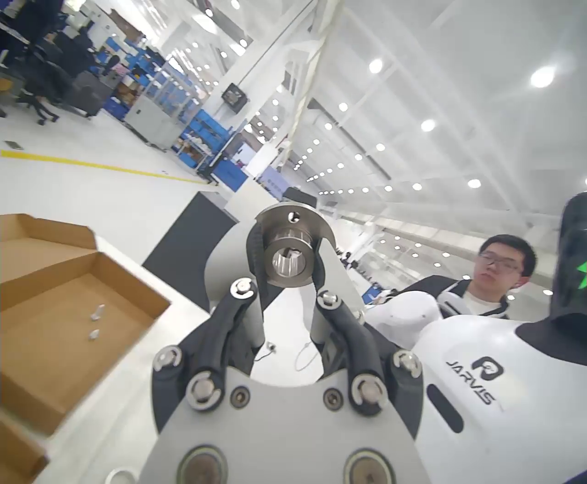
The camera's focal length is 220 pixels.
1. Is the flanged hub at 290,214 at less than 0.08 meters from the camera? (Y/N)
N.
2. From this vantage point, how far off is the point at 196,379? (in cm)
6.0 centimeters.
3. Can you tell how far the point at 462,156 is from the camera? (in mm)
4432 millimeters.
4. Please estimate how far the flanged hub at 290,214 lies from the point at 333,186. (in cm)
817.2 centimeters.
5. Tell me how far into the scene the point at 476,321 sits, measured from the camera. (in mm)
344 millimeters.
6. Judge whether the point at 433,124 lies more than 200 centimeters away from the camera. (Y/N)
Y.
